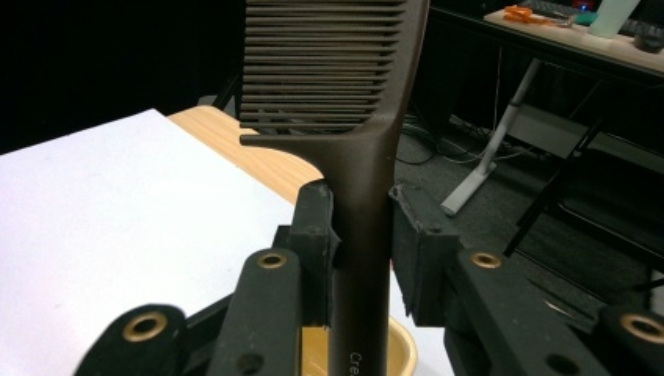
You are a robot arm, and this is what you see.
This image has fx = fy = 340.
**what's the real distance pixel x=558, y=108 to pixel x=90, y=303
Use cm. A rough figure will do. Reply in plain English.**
Pixel x=558, y=108 and pixel x=90, y=303 are 164 cm apart.

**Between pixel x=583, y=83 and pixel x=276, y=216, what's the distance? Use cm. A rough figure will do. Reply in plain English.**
Taking depth into account, pixel x=583, y=83 and pixel x=276, y=216 are 146 cm apart.

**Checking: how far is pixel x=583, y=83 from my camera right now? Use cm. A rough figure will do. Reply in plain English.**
From the viewpoint of this photo, pixel x=583, y=83 is 132 cm away.

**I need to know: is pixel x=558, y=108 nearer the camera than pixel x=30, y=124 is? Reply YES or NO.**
NO

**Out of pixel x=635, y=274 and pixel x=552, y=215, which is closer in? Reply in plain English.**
The nearer to the camera, of pixel x=635, y=274 and pixel x=552, y=215, is pixel x=552, y=215.

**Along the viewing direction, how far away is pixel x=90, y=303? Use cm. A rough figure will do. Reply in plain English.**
Pixel x=90, y=303 has a depth from the camera of 28 cm.

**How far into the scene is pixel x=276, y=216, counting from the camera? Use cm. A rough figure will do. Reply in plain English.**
The camera sees pixel x=276, y=216 at a depth of 39 cm.

